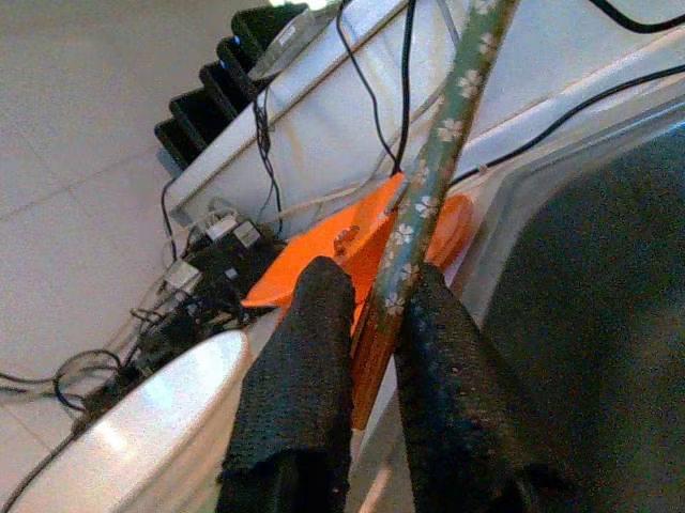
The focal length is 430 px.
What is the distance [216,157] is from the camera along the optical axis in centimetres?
71.4

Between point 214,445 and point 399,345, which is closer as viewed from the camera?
point 399,345

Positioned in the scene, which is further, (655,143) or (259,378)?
(655,143)

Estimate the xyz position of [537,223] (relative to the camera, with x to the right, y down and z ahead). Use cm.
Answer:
(15.6, -2.2, 34.4)

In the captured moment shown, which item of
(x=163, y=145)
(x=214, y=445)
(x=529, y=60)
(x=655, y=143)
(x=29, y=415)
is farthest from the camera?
(x=163, y=145)

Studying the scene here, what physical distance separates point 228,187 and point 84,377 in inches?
15.29

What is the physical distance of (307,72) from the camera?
0.540 metres

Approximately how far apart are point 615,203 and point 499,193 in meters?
0.095

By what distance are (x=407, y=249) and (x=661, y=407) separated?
13.92 inches

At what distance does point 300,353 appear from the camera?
6.6 centimetres

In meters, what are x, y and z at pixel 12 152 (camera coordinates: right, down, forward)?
(-0.565, -0.169, 0.727)

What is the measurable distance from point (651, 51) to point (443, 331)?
1.438ft

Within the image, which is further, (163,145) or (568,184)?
(163,145)

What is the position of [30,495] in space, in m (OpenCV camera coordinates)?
(-0.188, 0.147, 0.258)

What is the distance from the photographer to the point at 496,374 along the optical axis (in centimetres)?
6.5

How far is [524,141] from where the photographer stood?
46.2 cm

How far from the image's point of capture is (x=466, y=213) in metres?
0.378

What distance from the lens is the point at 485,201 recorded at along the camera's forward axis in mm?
406

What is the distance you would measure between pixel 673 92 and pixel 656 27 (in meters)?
0.065

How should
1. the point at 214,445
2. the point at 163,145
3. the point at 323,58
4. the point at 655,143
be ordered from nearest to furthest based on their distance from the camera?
the point at 214,445 < the point at 655,143 < the point at 323,58 < the point at 163,145

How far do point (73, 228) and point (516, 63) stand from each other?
2.416 ft

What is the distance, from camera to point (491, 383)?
0.063 metres

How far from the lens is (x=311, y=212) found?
673 mm
